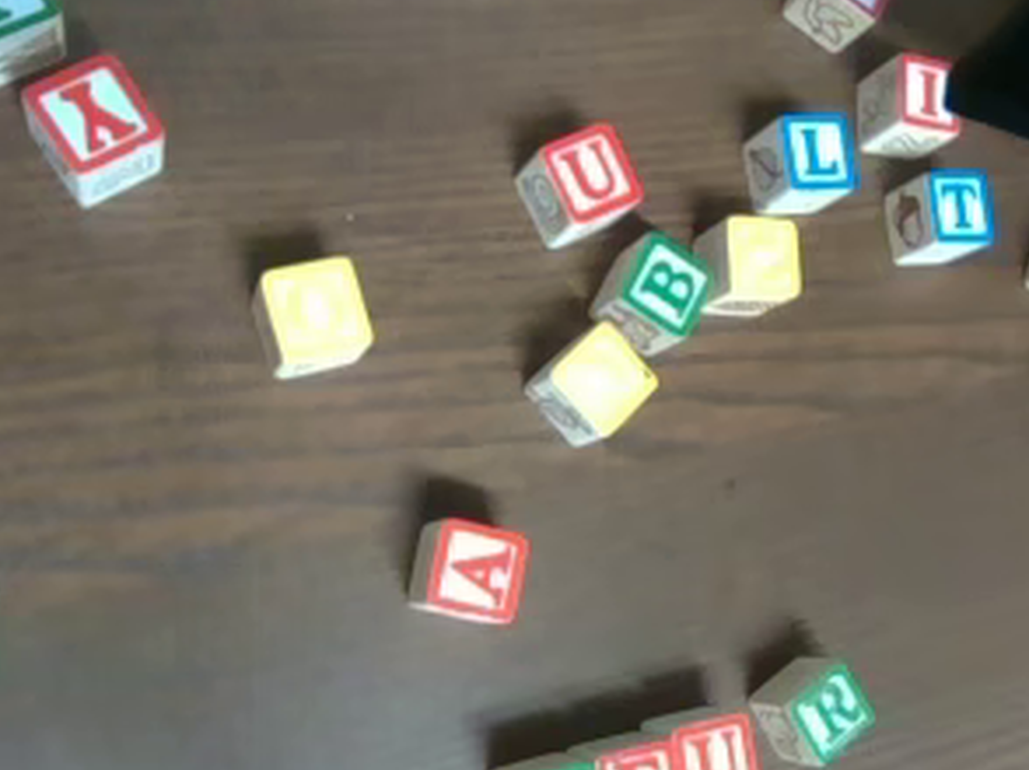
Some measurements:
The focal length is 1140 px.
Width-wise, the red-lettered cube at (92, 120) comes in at 1.3 inches.
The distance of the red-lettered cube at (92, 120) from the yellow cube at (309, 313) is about 3.3 inches.
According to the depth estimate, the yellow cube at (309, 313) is 14.2 inches from the camera.
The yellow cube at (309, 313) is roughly 1.3 inches across.
